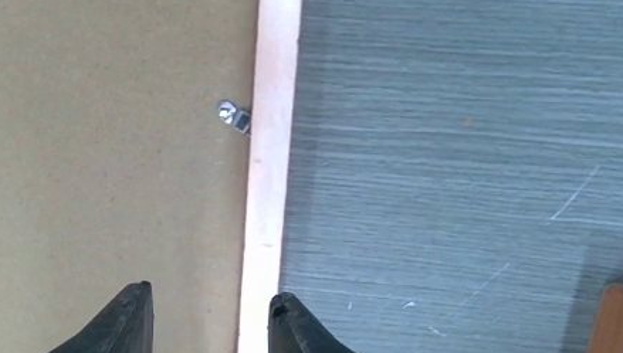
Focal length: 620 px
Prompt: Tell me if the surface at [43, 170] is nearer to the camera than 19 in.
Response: yes

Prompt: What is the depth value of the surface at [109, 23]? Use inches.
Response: 9.6

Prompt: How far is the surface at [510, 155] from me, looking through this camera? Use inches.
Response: 10.5

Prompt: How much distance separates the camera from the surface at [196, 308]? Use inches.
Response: 10.6

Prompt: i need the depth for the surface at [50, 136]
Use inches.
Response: 9.9

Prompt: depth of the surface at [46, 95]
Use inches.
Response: 9.8

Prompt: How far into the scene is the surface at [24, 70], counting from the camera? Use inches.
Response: 9.7

